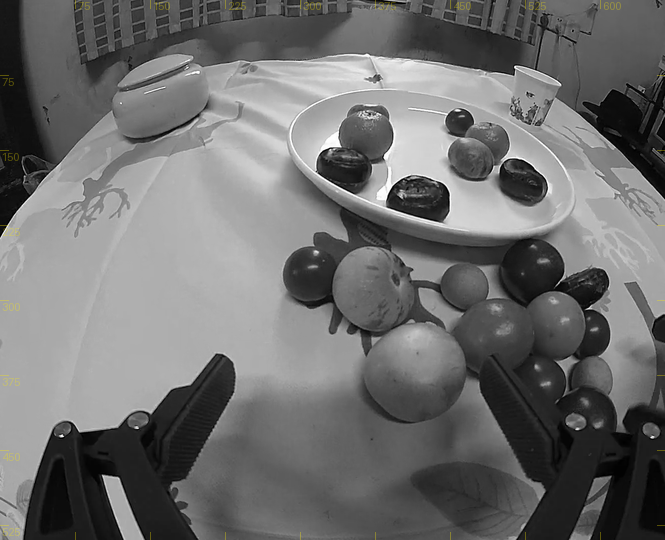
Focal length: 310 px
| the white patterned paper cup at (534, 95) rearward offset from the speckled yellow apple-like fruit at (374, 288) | 16.1 cm. |
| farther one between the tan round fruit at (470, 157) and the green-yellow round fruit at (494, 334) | The tan round fruit. |
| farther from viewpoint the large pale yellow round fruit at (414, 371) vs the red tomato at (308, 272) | The red tomato. |
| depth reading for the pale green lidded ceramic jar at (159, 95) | 28.2 cm. |
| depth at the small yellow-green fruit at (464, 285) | 15.4 cm. |
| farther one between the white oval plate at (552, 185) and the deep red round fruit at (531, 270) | The white oval plate. |
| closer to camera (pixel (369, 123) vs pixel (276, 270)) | Pixel (276, 270). |
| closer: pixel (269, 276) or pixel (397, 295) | Pixel (397, 295). |
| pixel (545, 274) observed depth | 14.8 cm. |
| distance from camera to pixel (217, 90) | 39.1 cm. |
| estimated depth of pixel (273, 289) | 17.5 cm. |
